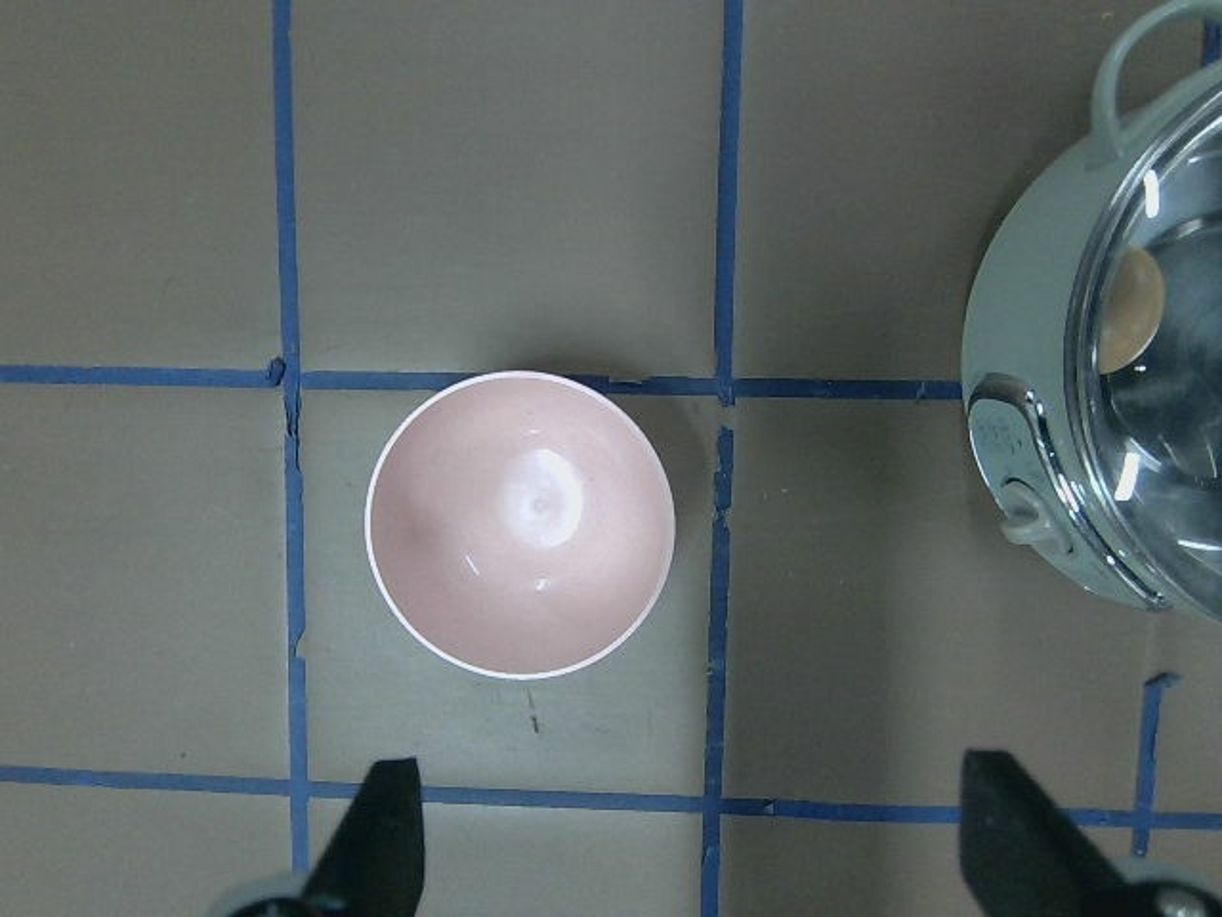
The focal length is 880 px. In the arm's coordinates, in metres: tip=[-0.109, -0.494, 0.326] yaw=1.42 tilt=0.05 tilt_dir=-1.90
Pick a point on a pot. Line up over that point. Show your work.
Pot: at (1093, 333)
Going straight down, the gripper lands at: (671, 529)
Error right in the image: about 0.165 m
Error up in the image: about 0.088 m
Image right, in the arm's axes = (cos(yaw), sin(yaw)) = (cos(1.42), sin(1.42)) = (0.150, 0.989)
Image up, in the arm's axes = (-sin(yaw), cos(yaw)) = (-0.989, 0.150)
Move = error right * image right + error up * image up = 0.165 * (0.150, 0.989) + 0.088 * (-0.989, 0.150) = (-0.062, 0.176) m
New position = tip + move = (-0.109, -0.494) + (-0.062, 0.176) = (-0.171, -0.318) m
Length of the move = sqrt((-0.062)^2 + 0.176^2) = 0.187 m
Lined up to begin with (within 0.02 m)? 0.187 >= 0.02, so no
